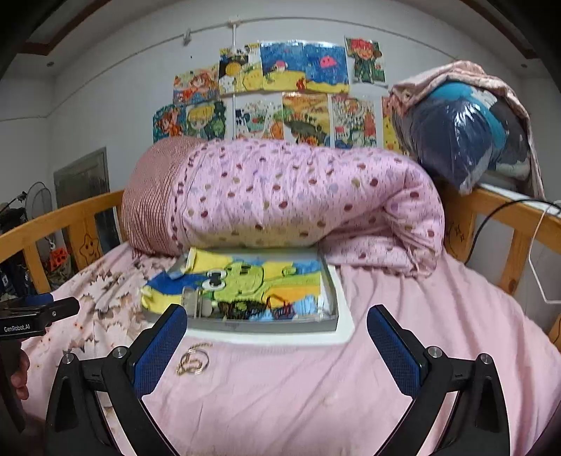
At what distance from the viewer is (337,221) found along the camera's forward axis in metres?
0.444

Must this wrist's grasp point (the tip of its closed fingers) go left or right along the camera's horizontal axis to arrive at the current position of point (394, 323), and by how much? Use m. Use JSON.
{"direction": "right", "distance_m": 0.055}

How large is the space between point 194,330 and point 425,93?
0.767m

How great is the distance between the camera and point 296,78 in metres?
0.937

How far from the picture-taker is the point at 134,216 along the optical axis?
52.4 centimetres

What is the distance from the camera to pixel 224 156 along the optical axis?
1.841ft

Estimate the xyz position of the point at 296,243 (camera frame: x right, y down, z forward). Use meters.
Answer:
(0.045, -0.003, 0.499)

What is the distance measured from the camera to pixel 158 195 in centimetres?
52.4

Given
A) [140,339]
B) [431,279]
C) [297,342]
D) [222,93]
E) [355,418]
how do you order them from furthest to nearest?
[222,93], [431,279], [297,342], [355,418], [140,339]

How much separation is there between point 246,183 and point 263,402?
43.7 centimetres

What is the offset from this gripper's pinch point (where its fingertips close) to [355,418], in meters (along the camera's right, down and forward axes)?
(0.085, 0.153, 0.036)

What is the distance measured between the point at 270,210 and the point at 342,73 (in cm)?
109.1

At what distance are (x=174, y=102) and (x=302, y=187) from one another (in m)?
1.150

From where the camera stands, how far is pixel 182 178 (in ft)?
1.756

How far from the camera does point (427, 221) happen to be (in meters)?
0.386

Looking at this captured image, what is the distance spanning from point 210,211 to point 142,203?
0.775 feet

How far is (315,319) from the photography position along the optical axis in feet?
0.978

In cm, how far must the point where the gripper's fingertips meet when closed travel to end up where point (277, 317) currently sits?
20.6

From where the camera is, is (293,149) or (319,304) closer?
(319,304)

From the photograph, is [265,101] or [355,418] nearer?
[355,418]

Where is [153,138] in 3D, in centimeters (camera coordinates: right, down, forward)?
(-77.4, -66.6, 107.4)

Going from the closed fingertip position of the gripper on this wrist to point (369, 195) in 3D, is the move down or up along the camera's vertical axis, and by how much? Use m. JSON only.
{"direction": "up", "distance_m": 0.136}

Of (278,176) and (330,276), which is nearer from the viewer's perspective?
(330,276)

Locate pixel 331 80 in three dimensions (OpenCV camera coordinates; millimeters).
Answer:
(308, -922, 930)

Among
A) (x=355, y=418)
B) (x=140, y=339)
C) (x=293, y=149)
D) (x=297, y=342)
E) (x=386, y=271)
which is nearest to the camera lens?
(x=140, y=339)

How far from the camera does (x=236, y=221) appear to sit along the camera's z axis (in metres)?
0.467

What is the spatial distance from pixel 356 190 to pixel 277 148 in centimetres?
28.3
